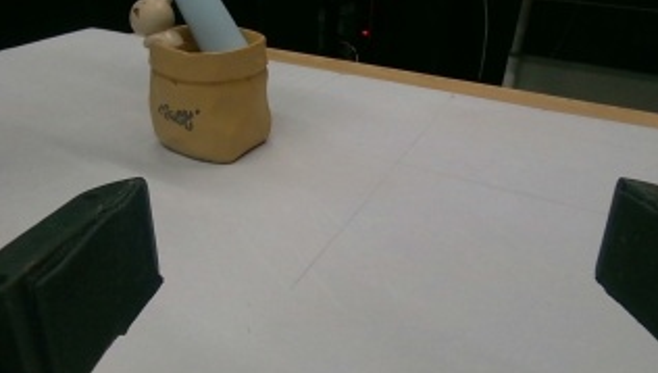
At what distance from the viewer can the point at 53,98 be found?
1.355 feet

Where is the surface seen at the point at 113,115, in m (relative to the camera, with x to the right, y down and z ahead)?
(-0.180, -0.059, 0.382)

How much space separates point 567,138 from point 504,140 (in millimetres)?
49

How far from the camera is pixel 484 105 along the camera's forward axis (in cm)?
40.1

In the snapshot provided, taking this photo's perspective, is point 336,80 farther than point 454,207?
Yes

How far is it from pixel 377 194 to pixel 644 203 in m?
0.20

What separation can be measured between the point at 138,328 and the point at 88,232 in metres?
0.14

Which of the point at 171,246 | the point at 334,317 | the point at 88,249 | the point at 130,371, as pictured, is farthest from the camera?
the point at 171,246

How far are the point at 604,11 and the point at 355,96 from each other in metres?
1.40

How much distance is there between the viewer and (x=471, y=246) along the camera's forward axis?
23.8cm

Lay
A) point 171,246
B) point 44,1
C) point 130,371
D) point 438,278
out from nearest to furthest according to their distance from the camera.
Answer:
point 130,371 → point 438,278 → point 171,246 → point 44,1

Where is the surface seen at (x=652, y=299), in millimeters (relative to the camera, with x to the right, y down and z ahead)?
(57, 20, 78)

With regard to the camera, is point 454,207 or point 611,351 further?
point 454,207

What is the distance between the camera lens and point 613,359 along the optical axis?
7.04 inches

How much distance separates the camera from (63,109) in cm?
39.2

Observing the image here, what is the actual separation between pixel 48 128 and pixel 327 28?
1.72 meters

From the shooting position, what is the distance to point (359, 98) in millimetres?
414

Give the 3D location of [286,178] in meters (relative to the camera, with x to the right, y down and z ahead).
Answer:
(-0.028, -0.005, 0.296)

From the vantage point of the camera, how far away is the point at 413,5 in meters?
1.72

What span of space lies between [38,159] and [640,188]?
13.81 inches

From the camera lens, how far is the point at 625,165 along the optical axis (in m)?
0.31

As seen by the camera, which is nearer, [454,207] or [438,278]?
[438,278]

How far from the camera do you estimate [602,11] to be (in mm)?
1414
